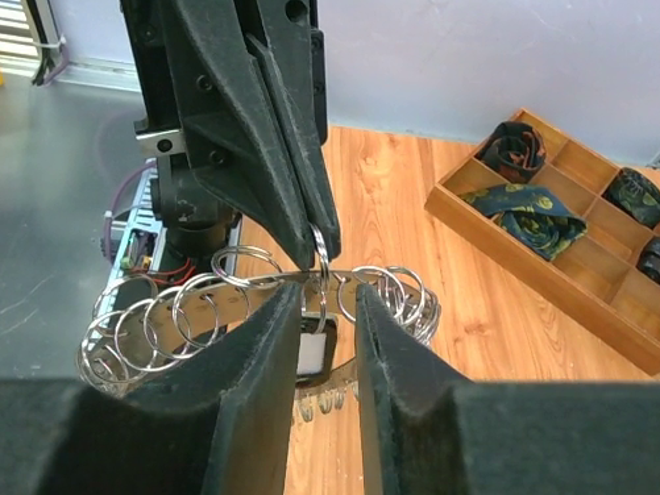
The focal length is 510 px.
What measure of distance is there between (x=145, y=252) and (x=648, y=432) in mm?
604

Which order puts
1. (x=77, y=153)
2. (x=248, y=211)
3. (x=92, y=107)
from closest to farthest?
(x=248, y=211), (x=77, y=153), (x=92, y=107)

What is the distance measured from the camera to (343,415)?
20.31 inches

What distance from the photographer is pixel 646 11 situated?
2.210 ft

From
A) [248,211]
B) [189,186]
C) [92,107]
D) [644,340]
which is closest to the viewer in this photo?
[248,211]

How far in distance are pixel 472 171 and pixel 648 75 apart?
0.34m

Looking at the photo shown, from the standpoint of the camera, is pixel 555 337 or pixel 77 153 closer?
pixel 555 337

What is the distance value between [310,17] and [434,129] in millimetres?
719

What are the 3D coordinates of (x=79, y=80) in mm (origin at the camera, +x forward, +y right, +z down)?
(733, -358, -239)

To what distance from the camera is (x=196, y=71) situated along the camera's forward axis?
0.18 metres

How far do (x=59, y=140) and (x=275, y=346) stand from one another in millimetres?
669

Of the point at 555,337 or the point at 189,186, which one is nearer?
the point at 189,186

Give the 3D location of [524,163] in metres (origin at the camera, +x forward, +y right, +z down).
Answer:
(0.692, 0.269, -0.116)

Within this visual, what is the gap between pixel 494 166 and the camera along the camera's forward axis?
70.1 centimetres

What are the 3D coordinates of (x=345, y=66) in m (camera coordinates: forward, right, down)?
(0.760, 0.024, -0.273)

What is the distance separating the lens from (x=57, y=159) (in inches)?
25.34

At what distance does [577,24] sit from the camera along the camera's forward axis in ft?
2.27

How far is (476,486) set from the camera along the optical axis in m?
0.04

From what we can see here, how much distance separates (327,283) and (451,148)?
0.67 m

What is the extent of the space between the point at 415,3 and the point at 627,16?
29.9 centimetres

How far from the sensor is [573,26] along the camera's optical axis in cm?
69.6

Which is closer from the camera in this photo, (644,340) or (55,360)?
(55,360)

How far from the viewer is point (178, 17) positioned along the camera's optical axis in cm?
15.3
